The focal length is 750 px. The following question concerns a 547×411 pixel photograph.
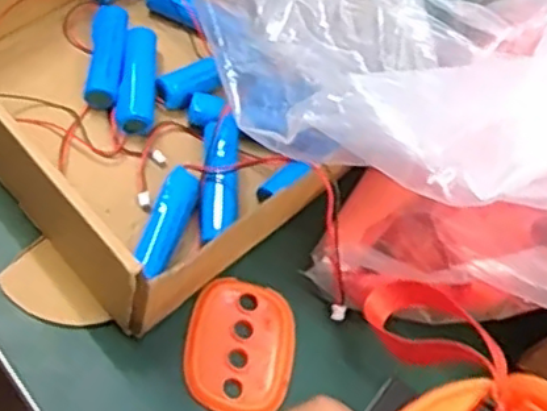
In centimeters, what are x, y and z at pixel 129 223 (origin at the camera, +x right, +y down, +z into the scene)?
(-7.4, 1.0, 38.2)

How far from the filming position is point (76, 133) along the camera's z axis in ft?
1.304

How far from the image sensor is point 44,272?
36.2cm

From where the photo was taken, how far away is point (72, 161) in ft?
1.279

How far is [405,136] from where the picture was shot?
288mm

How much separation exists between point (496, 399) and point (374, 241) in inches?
4.08

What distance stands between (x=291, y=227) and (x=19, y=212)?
141 mm

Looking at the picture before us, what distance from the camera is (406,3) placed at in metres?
0.352

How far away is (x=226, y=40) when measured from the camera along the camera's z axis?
33.2cm

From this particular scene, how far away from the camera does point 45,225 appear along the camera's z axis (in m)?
0.367

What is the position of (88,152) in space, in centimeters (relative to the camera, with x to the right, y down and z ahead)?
(-9.9, -2.8, 39.3)

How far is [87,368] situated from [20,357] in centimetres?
3.1

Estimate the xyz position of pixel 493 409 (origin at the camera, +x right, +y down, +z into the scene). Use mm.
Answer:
(75, 70, 302)

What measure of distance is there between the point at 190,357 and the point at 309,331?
0.065 metres

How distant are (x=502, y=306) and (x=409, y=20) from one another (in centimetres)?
13.7

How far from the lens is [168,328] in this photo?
365mm

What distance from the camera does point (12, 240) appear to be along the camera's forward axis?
0.367 meters
